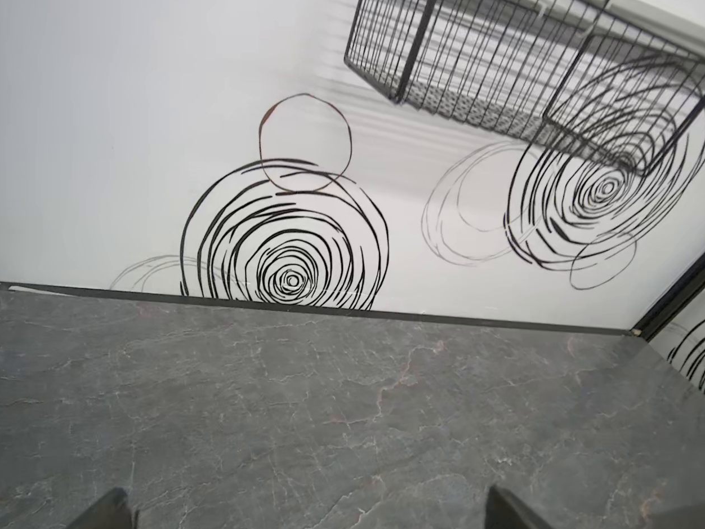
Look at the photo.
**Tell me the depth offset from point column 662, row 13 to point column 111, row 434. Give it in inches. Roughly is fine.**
-6 inches.

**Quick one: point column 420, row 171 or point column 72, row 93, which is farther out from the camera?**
Point column 420, row 171.

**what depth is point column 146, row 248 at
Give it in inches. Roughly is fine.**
19 inches.

